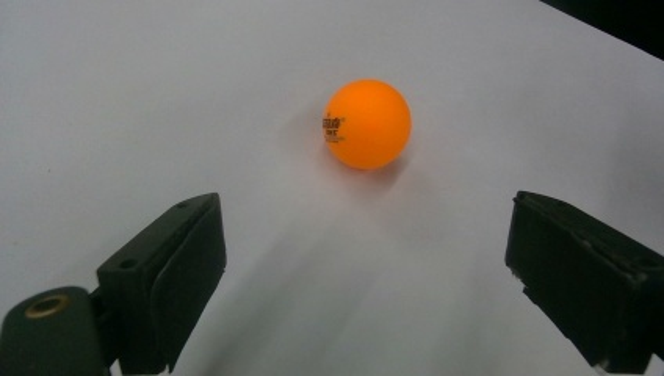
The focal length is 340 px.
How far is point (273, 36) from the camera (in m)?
0.208
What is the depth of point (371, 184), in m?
0.162
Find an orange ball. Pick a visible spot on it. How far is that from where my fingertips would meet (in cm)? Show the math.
Where the fingertips would meet: at (363, 207), depth ≈ 11.2 cm
Orange ball: at (367, 113), depth ≈ 13.7 cm
Forward = object depth - fingertip depth = 13.7 - 11.2 = 2.5 cm
Right of the fingertips ≈ 0.4 cm
Down from the fingertips ≈ -3.7 cm
Straight-line distance = sqrt(forward^2 + right^2 + down^2) = sqrt(2.5^2 + 0.4^2 + (-3.7)^2) = 4.5 cm
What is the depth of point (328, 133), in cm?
14.6
